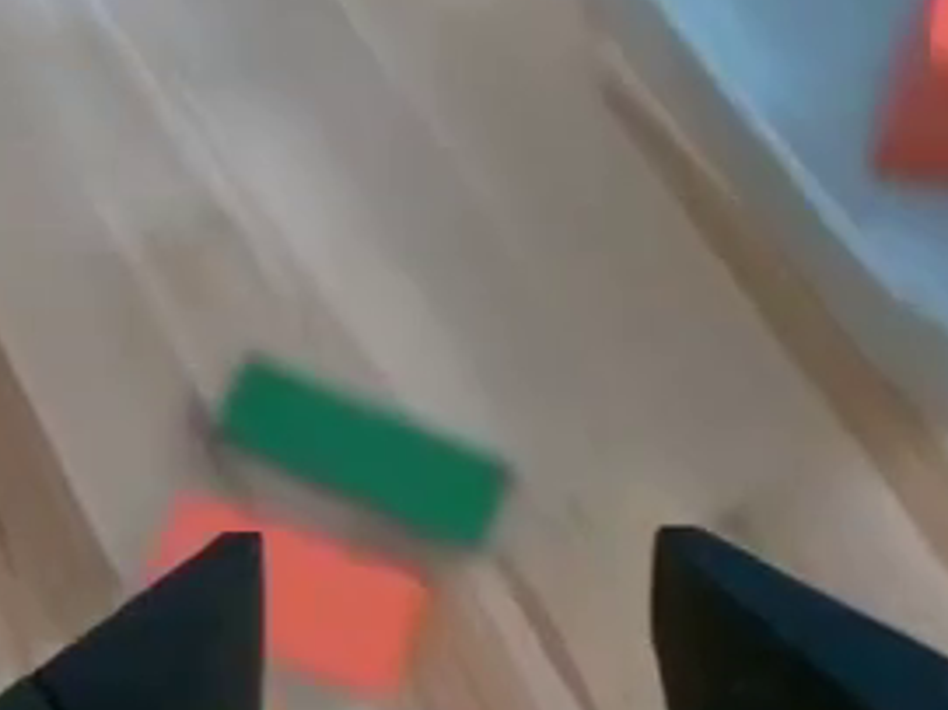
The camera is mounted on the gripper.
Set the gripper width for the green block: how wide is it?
I'd put it at 2.4 centimeters.
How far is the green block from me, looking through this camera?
Roughly 29.0 centimeters.
